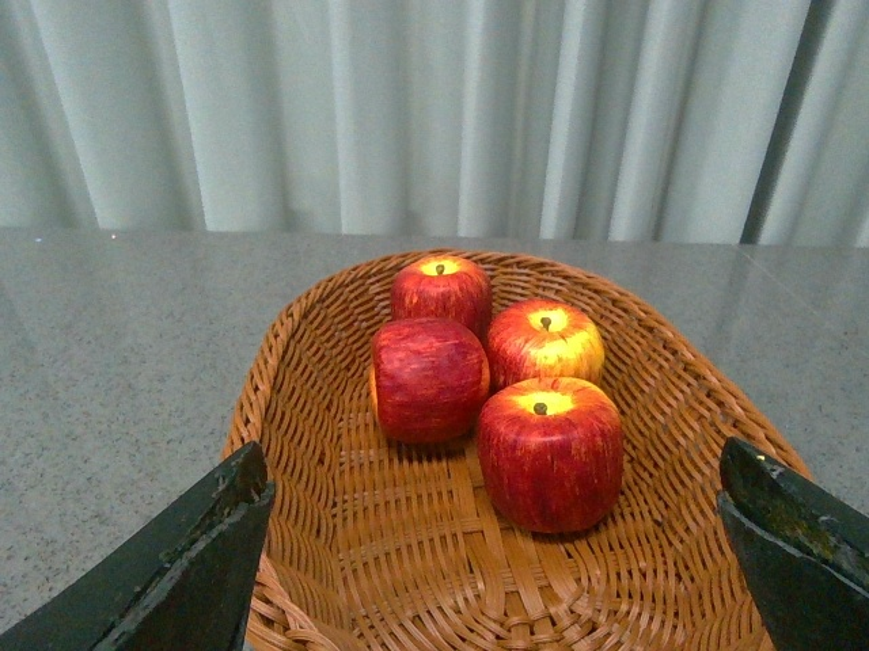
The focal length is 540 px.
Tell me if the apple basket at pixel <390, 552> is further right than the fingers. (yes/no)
No.

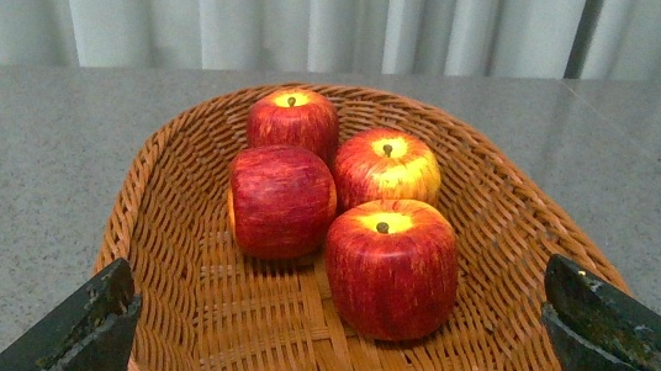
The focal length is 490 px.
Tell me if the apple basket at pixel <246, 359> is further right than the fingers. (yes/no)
No.

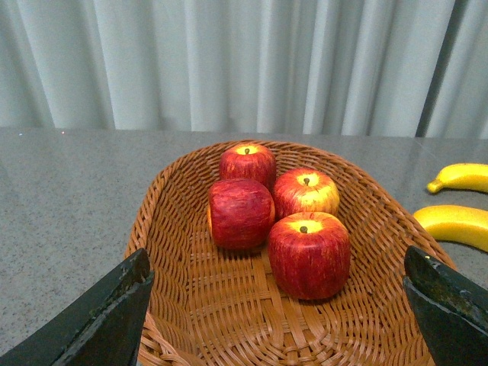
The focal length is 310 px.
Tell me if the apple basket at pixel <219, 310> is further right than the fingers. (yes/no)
No.

